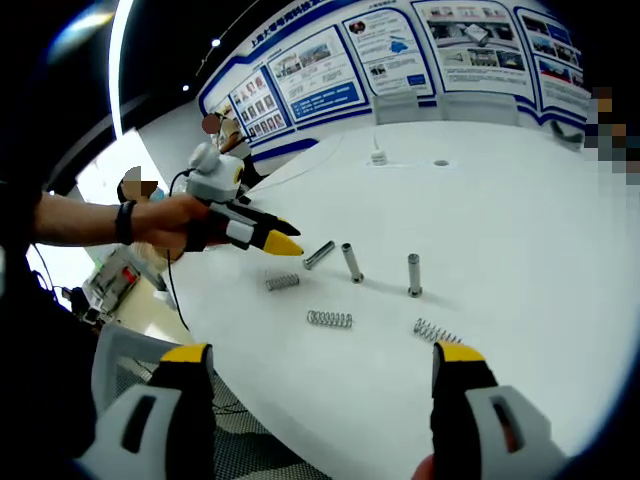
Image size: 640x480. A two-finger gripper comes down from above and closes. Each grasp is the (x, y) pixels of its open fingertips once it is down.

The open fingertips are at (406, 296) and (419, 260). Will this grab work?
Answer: Yes

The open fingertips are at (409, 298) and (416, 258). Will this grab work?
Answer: Yes

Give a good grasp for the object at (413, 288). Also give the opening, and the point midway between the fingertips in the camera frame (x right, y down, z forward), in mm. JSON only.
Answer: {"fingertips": [[395, 277], [434, 277]], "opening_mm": 43, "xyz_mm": [96, 32, 208]}

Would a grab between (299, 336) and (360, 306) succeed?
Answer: No

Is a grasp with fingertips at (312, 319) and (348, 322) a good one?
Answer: No

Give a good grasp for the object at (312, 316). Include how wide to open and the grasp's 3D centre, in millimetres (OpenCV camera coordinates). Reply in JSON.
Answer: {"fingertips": [[301, 319], [361, 322]], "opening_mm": 76, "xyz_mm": [7, 86, 235]}

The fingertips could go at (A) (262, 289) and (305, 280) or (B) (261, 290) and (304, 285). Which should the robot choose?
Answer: A

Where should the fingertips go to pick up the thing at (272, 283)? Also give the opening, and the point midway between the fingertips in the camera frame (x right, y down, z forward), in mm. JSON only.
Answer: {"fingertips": [[279, 294], [285, 274]], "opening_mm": 39, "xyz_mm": [-63, 55, 312]}

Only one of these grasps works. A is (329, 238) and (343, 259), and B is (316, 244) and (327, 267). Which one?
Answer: B

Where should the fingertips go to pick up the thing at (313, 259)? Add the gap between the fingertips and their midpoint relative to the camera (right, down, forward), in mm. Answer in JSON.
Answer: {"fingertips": [[310, 250], [330, 264]], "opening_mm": 56, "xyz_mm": [-6, 14, 329]}

